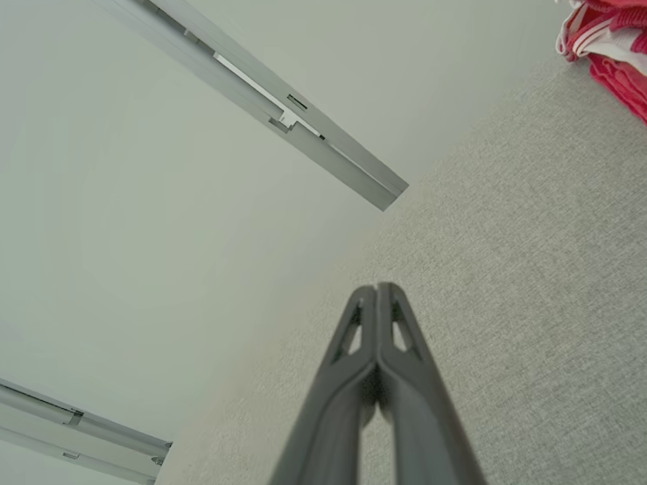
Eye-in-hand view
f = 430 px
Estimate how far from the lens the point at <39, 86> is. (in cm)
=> 73.2 cm
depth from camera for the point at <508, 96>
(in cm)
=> 39.3 cm
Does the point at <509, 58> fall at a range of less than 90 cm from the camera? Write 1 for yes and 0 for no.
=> 1
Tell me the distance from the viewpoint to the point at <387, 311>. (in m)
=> 0.092 m
